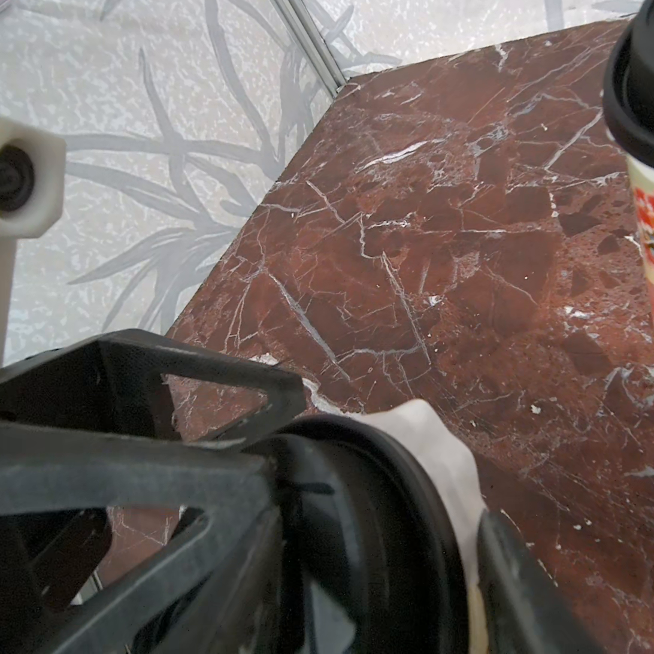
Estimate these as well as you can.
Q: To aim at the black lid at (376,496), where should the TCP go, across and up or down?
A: 0.1 centimeters left, 0.7 centimeters up
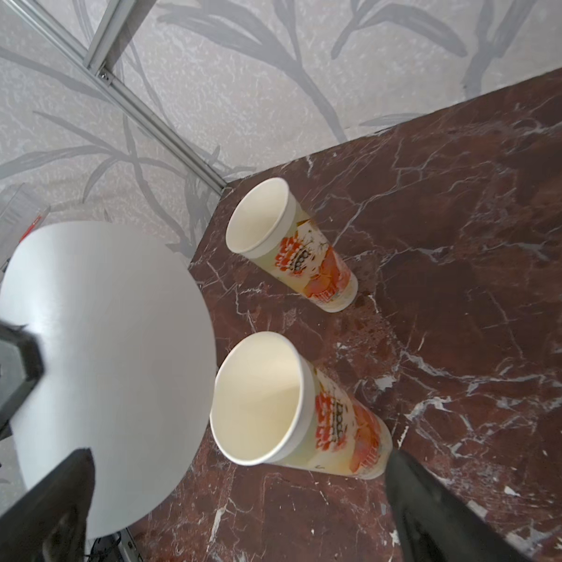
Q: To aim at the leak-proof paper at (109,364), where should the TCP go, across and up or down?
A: 5.0 centimeters left, 0.7 centimeters up
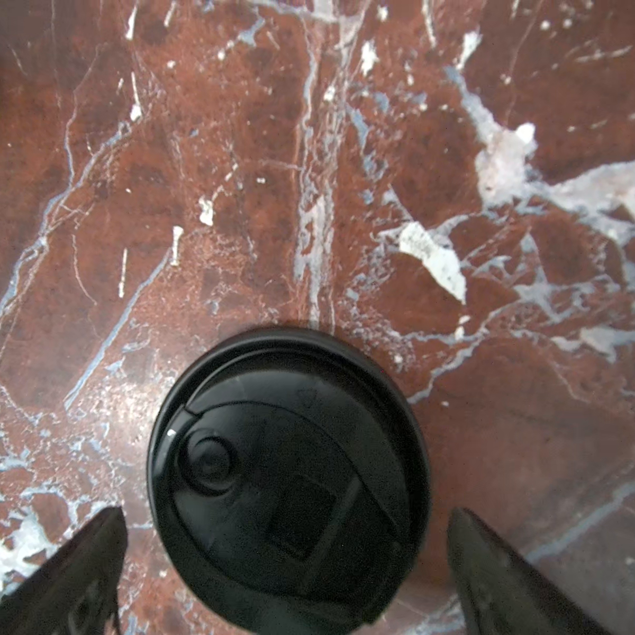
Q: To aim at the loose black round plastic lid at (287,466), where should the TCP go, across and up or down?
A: 0.0 centimeters right, 0.8 centimeters up
